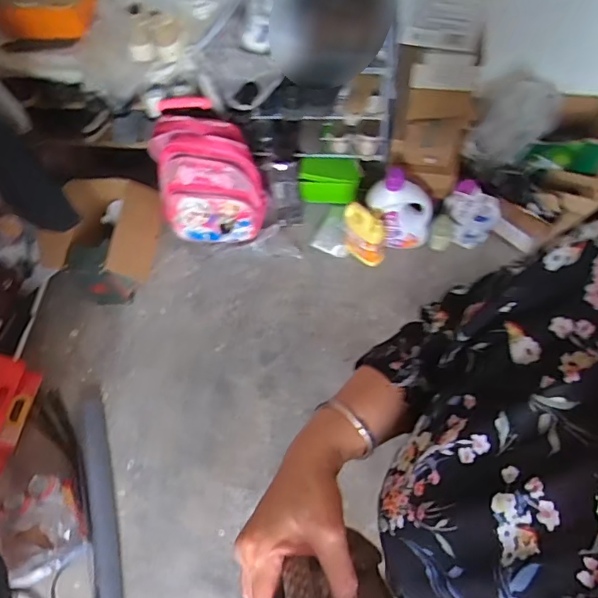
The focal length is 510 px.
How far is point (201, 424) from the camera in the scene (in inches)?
62.02

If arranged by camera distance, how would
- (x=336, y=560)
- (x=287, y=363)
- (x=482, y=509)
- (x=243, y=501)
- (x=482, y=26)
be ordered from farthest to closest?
1. (x=287, y=363)
2. (x=243, y=501)
3. (x=482, y=26)
4. (x=336, y=560)
5. (x=482, y=509)

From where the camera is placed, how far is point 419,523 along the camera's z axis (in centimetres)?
33.2

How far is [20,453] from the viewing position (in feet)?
5.163

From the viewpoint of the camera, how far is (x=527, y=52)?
1.516 m

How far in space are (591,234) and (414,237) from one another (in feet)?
5.152

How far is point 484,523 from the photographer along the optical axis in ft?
0.946

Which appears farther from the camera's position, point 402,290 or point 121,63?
point 402,290

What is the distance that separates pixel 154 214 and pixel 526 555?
1834 millimetres

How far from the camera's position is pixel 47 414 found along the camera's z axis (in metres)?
1.605

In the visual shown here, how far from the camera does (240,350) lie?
5.572 feet

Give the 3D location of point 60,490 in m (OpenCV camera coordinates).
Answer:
(-0.649, 0.522, 1.377)

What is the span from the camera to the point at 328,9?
1.325m

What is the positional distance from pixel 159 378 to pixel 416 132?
3.702ft

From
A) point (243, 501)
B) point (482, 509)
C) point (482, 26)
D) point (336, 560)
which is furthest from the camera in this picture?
point (243, 501)

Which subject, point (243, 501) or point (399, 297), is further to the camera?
point (399, 297)

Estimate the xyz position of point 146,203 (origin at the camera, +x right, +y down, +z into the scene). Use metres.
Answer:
(-0.568, -0.354, 1.880)

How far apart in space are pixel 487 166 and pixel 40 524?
1.696 m

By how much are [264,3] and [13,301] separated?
1.258 m

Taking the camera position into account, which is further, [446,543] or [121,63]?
[121,63]

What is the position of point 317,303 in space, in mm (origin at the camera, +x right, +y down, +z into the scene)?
(62, 16, 1723)

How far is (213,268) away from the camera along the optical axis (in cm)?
185.0

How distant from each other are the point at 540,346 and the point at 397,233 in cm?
149.7
